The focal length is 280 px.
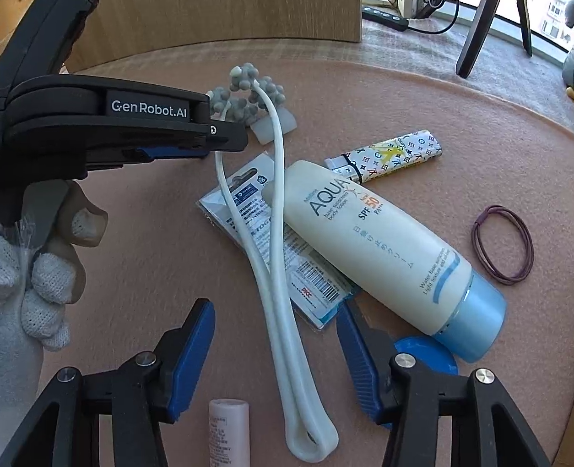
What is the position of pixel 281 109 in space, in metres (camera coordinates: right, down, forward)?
(-0.003, -0.090, 0.192)

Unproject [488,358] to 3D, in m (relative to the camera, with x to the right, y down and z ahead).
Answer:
(0.115, 0.070, 0.118)

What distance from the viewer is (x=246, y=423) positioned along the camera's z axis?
4.60 inches

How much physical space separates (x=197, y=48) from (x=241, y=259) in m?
0.294

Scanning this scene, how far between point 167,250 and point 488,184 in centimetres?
22.6

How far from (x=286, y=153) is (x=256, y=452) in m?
0.190

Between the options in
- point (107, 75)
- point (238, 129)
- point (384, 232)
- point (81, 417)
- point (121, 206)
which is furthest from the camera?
point (107, 75)

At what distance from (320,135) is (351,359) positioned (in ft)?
0.506

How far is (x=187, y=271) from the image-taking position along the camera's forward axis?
167 millimetres

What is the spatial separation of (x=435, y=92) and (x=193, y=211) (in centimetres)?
22.3

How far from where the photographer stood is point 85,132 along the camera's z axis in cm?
7.1

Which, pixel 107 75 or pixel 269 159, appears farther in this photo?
pixel 107 75

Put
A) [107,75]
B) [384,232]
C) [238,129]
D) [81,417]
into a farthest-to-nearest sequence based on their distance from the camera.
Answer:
1. [107,75]
2. [238,129]
3. [384,232]
4. [81,417]

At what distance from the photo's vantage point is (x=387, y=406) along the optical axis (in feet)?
0.207

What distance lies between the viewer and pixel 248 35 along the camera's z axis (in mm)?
273

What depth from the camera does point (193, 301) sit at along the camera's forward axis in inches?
6.24

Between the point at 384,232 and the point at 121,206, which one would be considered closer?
the point at 384,232

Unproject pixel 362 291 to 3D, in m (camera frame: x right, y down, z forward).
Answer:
(0.041, 0.032, 0.148)

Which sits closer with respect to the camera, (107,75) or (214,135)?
(214,135)

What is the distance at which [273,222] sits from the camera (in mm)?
138

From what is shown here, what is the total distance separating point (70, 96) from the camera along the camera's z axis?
0.062 meters

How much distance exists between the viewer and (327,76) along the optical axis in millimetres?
223

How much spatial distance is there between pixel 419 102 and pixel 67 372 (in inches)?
10.68
